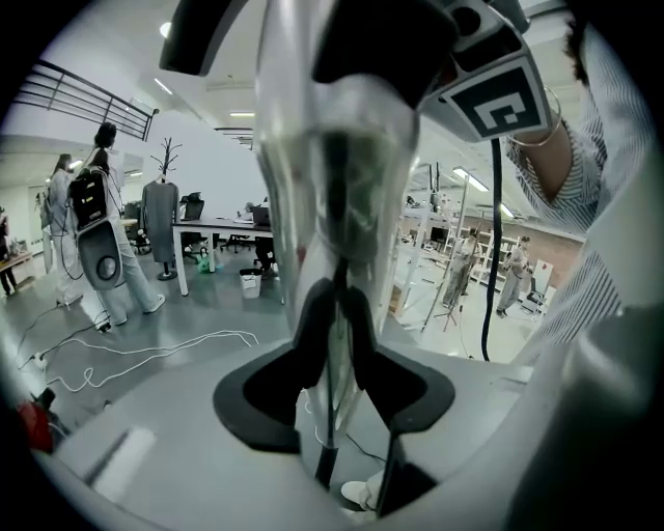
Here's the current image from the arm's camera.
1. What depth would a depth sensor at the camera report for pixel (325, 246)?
62 millimetres.
